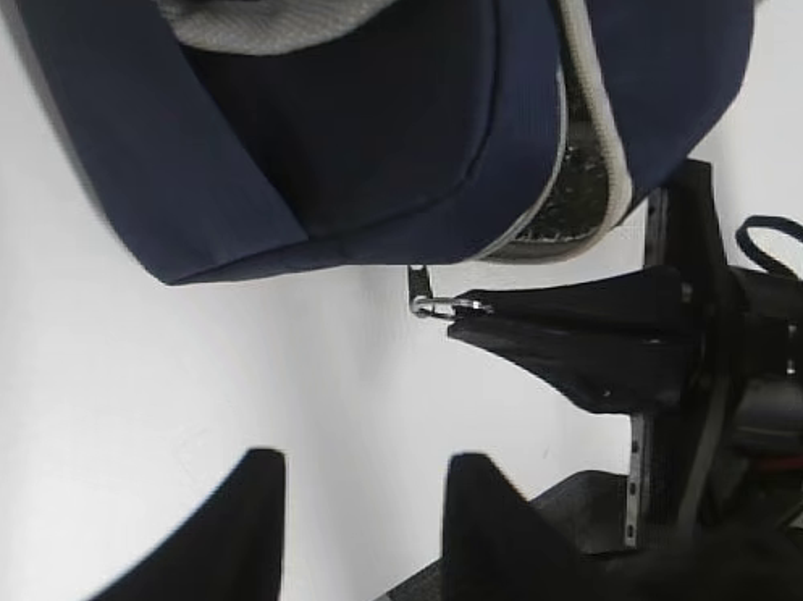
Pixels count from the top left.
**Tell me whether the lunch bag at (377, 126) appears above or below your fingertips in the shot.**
Above.

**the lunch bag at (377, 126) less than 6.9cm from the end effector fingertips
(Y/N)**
N.

